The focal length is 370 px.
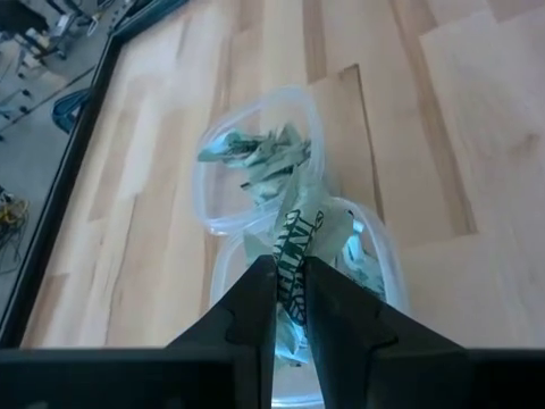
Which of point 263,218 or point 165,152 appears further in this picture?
point 165,152

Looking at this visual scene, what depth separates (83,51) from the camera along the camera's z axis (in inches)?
134.57

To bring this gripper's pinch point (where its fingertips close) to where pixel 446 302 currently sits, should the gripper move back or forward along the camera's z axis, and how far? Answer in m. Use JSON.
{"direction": "forward", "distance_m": 0.066}

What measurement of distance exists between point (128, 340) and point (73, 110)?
1.218 ft

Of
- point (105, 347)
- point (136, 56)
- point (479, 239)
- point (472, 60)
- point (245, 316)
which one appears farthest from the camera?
point (136, 56)

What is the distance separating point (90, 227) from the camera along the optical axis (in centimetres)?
37.3

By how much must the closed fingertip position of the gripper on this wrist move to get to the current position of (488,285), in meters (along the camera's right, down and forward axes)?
(0.093, 0.017, 0.061)

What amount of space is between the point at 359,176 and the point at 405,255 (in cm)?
6.0

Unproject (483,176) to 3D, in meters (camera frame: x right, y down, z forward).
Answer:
(0.109, -0.014, 0.195)

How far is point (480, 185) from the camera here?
0.19 m

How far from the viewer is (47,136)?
304.3 centimetres

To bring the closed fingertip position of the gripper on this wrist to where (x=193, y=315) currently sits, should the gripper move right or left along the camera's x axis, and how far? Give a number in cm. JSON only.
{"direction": "left", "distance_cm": 6.0}

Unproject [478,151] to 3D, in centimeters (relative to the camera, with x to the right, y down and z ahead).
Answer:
(11.1, -2.8, 20.2)

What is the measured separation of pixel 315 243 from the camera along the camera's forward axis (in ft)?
0.38

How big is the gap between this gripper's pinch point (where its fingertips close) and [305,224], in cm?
1.6

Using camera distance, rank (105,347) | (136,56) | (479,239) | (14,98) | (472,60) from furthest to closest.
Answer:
(14,98)
(136,56)
(105,347)
(472,60)
(479,239)

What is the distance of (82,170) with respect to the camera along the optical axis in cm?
44.3

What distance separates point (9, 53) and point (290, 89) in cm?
444.2

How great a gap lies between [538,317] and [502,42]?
16.2 centimetres

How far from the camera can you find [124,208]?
35.7 cm

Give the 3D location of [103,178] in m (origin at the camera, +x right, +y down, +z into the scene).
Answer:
(-0.190, -0.029, 0.405)

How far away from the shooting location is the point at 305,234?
113 millimetres

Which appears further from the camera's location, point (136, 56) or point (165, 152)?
point (136, 56)

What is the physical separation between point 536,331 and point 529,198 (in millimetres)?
62

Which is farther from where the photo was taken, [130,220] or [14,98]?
[14,98]

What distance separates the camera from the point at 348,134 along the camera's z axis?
254 mm

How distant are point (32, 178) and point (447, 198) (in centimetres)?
328.0
